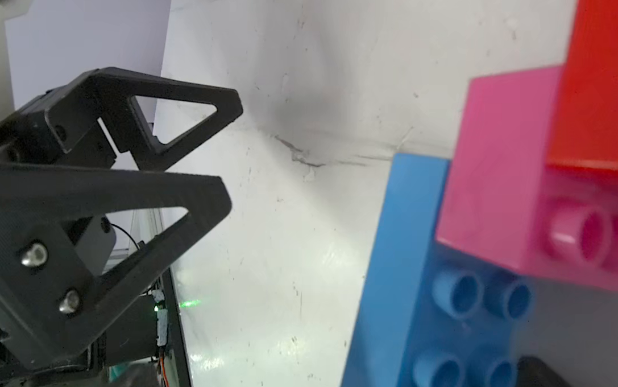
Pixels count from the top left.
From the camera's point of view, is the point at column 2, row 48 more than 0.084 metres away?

Yes

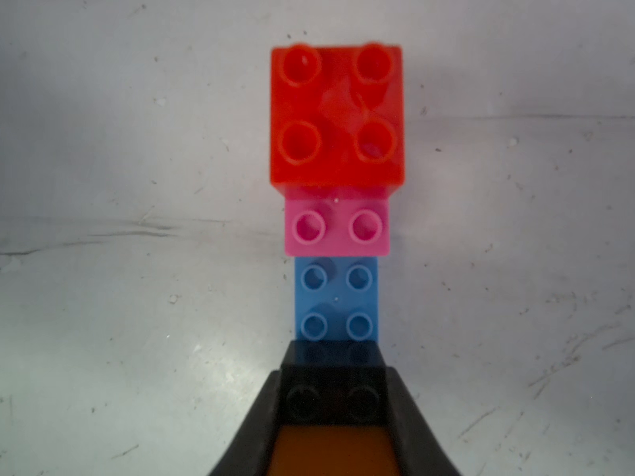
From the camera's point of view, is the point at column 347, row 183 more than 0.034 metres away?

Yes

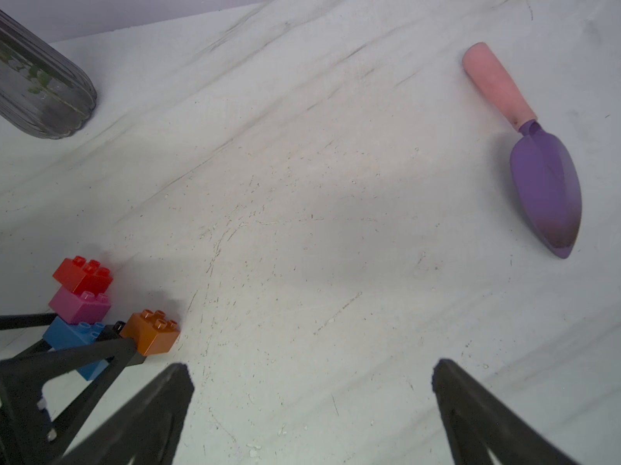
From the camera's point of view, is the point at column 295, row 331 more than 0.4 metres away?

No

